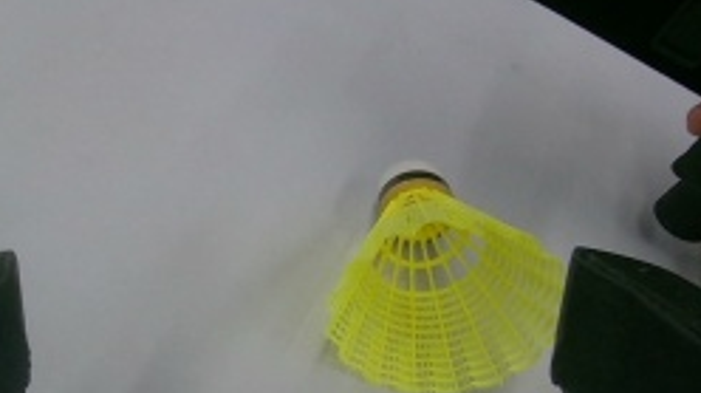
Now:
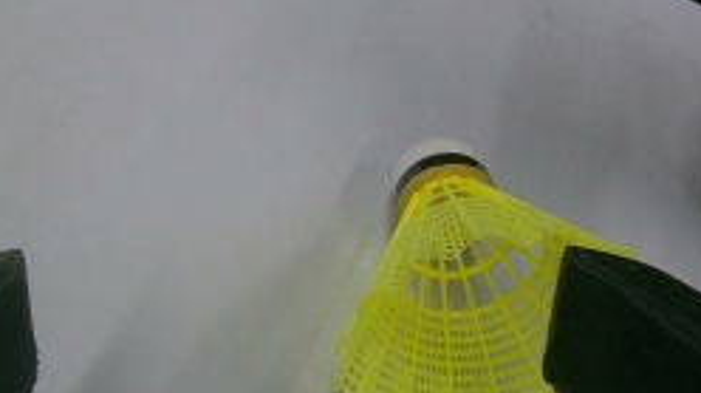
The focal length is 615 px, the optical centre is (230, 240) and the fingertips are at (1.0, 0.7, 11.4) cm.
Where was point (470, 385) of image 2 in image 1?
[428, 347]
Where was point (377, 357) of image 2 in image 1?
[358, 320]
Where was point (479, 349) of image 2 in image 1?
[436, 320]
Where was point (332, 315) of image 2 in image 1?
[324, 289]
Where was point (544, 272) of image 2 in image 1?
[490, 267]
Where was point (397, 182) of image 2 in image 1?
[379, 191]
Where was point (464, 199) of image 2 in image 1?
[426, 201]
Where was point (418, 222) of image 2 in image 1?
[392, 222]
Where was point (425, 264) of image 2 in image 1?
[398, 255]
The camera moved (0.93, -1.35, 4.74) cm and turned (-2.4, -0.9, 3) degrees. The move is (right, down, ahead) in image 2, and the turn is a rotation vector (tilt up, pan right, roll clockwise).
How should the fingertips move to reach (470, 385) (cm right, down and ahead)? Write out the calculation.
Match in image 1: (428, 347)
Lens distortion: small
Corrected for the turn = (428, 347) rotated by (2.4, 0.9, -3) degrees = (442, 310)
Parallax in y = 310 − 385 = -75 px
Pixels from centre = 310 − 240 = 70 px
Depth = (focal length × move down − pixels from centre × move ahead) ÷ parallax = (615 × (-1.35) − 70 × 4.74) ÷ (-75) = (-830.25 − 331.8) ÷ (-75) = -1162.05 ÷ (-75) = 15.5 cm
Right of the camera = (x − centre x) × depth ÷ focal length = (470 − 230) × 15.5 ÷ 615 = 6.0 cm
Down from the camera = (y − centre y) × depth ÷ focal length = (385 − 240) × 15.5 ÷ 615 = 3.7 cm
Offset = (right, down, depth) − fingertips = (6.0, 3.7, 15.5) − (1.0, 0.7, 11.4) = (5.0, 3.0, 4.1) cm
Between the fingers? no
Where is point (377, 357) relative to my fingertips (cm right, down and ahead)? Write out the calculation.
Match in image 1: (358, 320)
Lens distortion: small
Corrected for the turn = (358, 320) rotated by (2.4, 0.9, -3) degrees = (371, 287)
Parallax in y = 287 − 357 = -70 px
Pixels from centre = 287 − 240 = 47 px
Depth = (focal length × move down − pixels from centre × move ahead) ÷ parallax = (615 × (-1.35) − 47 × 4.74) ÷ (-70) = (-830.25 − 222.78) ÷ (-70) = -1053.03 ÷ (-70) = 15.0 cm
Right of the camera = (x − centre x) × depth ÷ focal length = (377 − 230) × 15.0 ÷ 615 = 3.6 cm
Down from the camera = (y − centre y) × depth ÷ focal length = (357 − 240) × 15.0 ÷ 615 = 2.9 cm
Offset = (right, down, depth) − fingertips = (3.6, 2.9, 15.0) − (1.0, 0.7, 11.4) = (2.6, 2.2, 3.6) cm
Between the fingers? no
